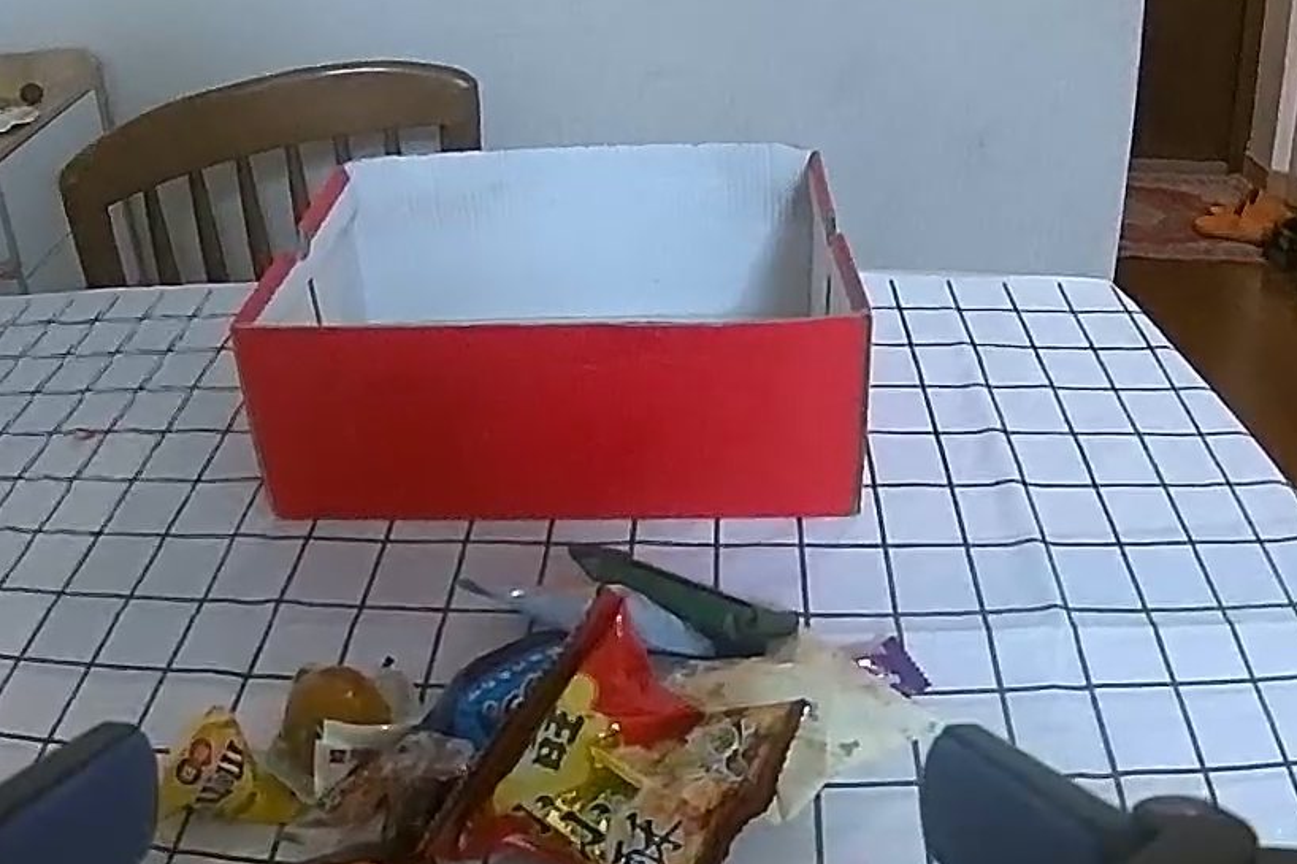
the red box width ... 275 mm.
distance camera to the red box ... 481 mm.
